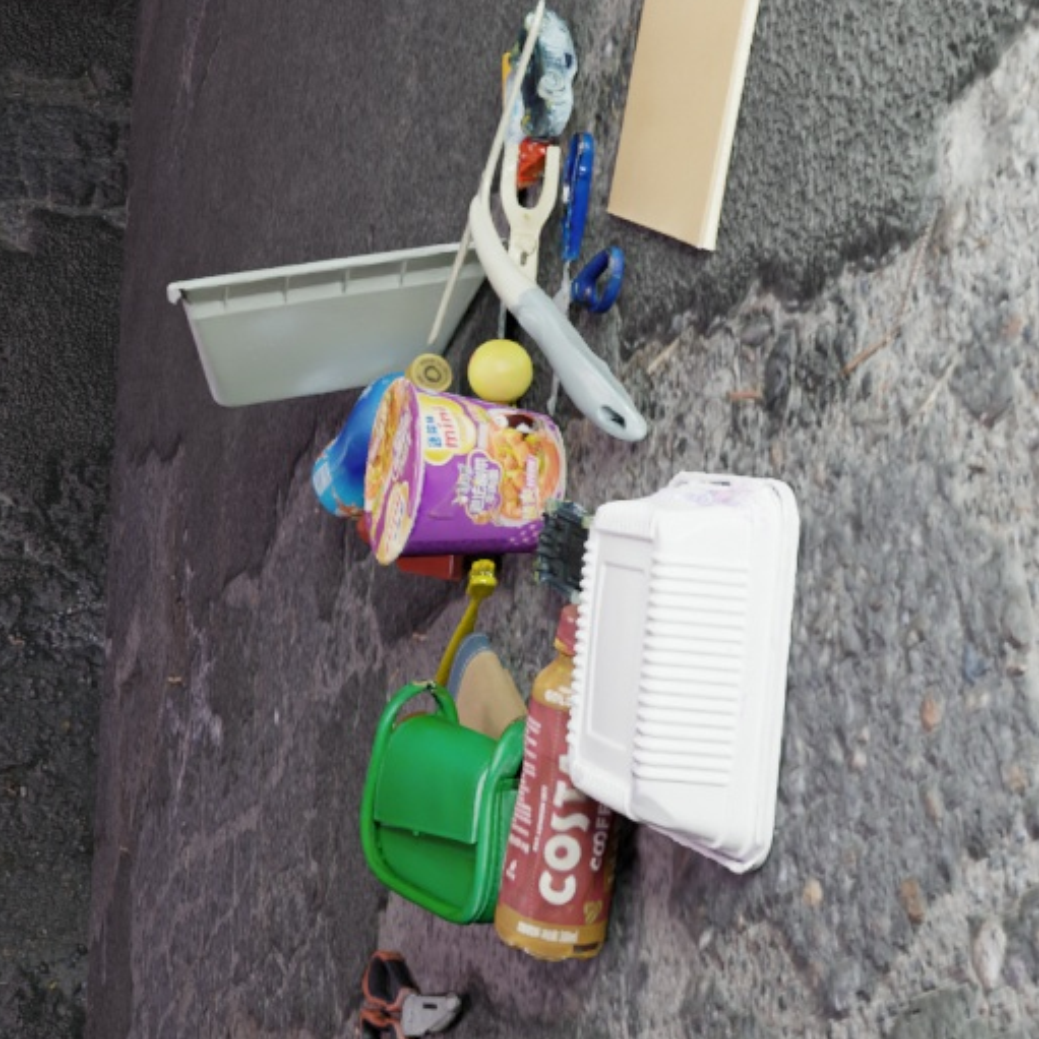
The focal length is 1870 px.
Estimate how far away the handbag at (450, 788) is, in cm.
103.8
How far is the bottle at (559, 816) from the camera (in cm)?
94.9
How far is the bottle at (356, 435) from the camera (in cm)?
136.6
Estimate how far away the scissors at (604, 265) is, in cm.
109.2
